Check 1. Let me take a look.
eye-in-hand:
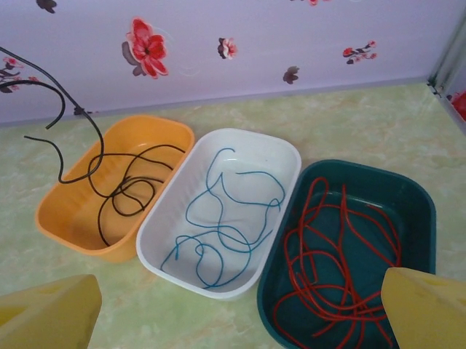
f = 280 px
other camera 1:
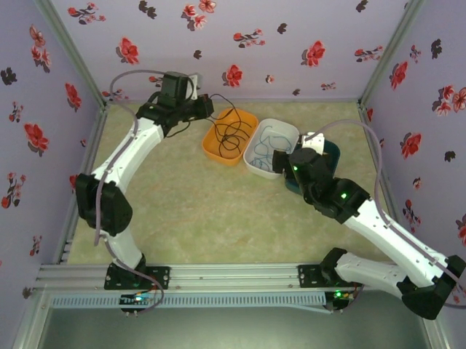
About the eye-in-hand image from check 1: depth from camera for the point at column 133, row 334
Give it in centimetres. Approximately 34.3 cm
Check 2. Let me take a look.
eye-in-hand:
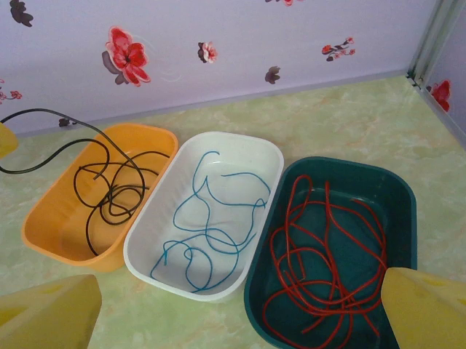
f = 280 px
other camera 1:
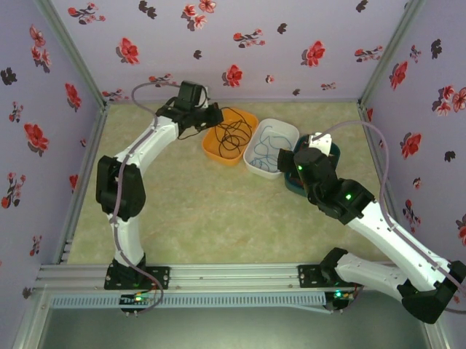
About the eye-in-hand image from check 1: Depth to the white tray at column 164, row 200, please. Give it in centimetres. Approximately 38.7 cm
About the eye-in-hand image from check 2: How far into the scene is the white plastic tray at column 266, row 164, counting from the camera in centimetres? Approximately 45.1 cm
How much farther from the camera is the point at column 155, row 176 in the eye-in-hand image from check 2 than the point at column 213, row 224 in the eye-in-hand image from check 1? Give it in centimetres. 7.4 cm
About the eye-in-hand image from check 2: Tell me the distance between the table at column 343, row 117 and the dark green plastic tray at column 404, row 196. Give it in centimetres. Approximately 22.5 cm
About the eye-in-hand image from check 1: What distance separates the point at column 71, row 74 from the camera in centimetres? Approximately 58.0 cm
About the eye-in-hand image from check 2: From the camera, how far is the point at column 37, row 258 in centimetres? Approximately 43.2 cm
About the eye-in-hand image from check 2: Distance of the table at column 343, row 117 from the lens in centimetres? Approximately 53.0 cm
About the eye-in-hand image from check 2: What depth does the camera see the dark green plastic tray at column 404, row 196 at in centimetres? Approximately 35.0 cm
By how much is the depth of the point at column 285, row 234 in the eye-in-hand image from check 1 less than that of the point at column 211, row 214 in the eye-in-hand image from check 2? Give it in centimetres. 8.6 cm
